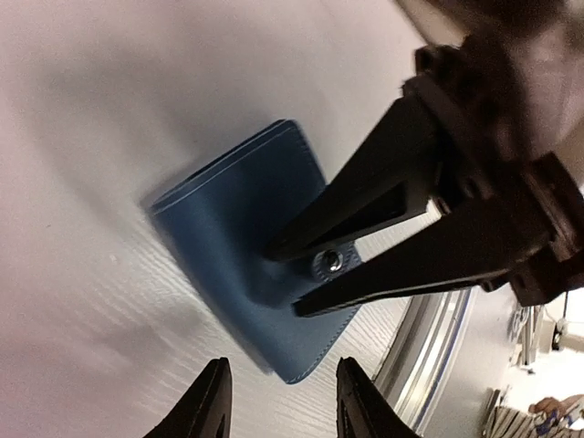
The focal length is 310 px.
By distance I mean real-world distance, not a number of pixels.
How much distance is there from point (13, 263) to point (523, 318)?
75.7cm

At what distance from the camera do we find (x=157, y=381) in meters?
0.110

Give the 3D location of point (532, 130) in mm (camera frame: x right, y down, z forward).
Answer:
(80, -27, 76)

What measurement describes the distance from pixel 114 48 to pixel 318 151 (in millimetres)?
116

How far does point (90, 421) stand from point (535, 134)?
193 mm

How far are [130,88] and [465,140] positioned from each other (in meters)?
0.124

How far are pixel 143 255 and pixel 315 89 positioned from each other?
128mm

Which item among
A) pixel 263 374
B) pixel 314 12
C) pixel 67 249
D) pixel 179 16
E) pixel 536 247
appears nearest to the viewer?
pixel 536 247

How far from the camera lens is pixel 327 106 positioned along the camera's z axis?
0.176 m

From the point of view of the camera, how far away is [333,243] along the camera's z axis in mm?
126

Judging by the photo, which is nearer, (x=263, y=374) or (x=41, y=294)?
(x=41, y=294)

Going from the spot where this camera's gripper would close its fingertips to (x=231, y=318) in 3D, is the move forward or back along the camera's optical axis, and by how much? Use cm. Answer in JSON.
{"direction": "forward", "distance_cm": 3.6}

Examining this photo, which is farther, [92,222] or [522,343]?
[522,343]

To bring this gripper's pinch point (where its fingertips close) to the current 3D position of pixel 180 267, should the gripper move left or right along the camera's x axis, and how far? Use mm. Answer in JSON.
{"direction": "left", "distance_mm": 42}

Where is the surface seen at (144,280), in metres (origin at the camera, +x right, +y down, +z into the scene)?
(-0.054, 0.026, 0.111)

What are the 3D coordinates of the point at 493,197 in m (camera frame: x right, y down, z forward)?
(0.061, -0.005, 0.076)

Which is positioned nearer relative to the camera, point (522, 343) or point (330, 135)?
point (330, 135)

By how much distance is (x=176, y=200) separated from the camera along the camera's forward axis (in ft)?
0.372

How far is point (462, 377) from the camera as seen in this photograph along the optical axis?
0.985 ft

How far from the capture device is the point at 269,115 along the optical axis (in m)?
0.150

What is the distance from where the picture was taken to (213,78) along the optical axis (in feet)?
0.429

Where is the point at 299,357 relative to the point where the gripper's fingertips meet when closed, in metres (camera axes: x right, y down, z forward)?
(0.008, 0.019, 0.052)

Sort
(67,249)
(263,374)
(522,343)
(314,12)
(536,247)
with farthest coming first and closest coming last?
1. (522,343)
2. (314,12)
3. (263,374)
4. (67,249)
5. (536,247)

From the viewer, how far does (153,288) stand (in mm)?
113

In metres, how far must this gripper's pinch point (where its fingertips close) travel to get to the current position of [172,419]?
0.043

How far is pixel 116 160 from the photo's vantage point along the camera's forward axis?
10.5 cm

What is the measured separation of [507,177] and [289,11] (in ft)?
0.503
